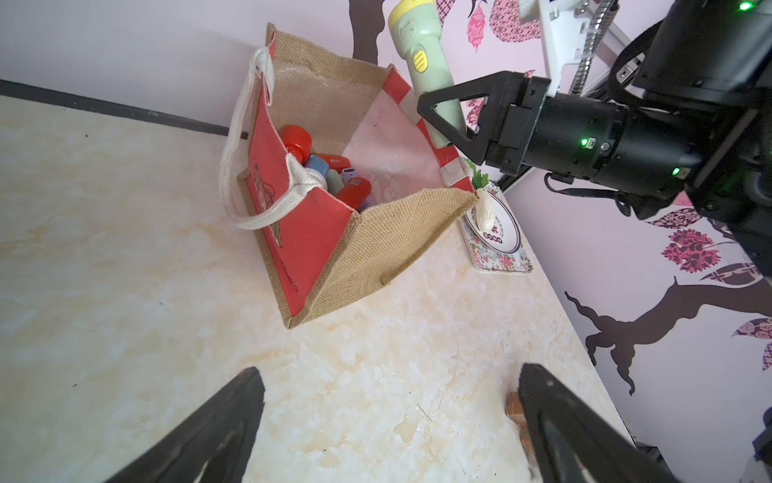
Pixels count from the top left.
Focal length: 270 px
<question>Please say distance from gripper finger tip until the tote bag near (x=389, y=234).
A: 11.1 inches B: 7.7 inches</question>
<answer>B</answer>
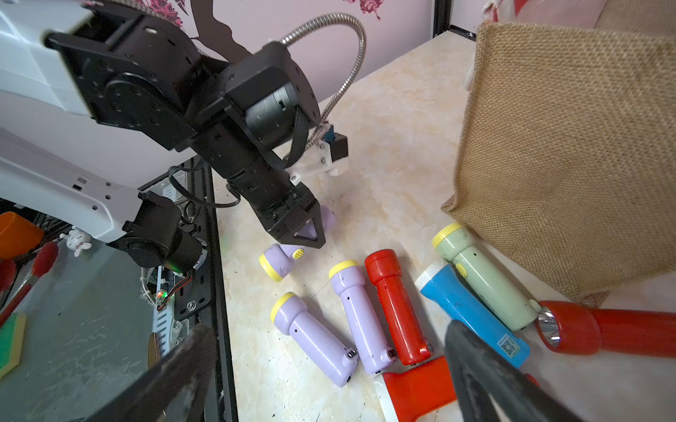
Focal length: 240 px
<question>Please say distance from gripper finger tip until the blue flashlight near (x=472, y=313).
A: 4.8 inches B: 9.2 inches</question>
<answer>B</answer>
